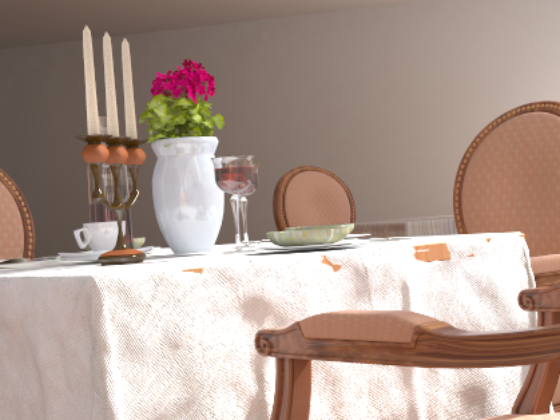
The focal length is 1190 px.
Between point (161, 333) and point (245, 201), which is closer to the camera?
point (161, 333)

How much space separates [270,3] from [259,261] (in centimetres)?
1723

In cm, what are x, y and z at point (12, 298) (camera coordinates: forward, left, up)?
(147, 33, -11)

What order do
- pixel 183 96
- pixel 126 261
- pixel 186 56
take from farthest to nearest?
1. pixel 186 56
2. pixel 183 96
3. pixel 126 261

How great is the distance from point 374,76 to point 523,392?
1791cm

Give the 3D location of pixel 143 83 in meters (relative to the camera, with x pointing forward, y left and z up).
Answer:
(20.49, 2.34, 2.17)

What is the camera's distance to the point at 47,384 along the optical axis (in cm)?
141

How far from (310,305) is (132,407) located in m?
0.29

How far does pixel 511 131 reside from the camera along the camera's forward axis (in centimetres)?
249

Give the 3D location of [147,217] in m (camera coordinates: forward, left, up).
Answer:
(20.51, 2.28, -0.13)

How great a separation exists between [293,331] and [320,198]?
3.77 meters

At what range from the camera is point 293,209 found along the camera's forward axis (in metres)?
4.98

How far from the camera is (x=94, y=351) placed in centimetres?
133

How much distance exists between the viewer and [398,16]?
1924 cm

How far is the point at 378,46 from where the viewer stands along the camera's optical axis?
19.3m

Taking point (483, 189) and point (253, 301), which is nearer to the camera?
point (253, 301)

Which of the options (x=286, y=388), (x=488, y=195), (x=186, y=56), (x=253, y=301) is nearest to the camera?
(x=286, y=388)

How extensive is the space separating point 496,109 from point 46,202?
26.4 feet

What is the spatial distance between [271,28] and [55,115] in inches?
166

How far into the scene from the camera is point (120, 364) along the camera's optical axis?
1.34 metres

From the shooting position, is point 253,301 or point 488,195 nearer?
point 253,301

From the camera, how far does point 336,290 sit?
61.6 inches

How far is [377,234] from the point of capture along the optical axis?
3914 mm
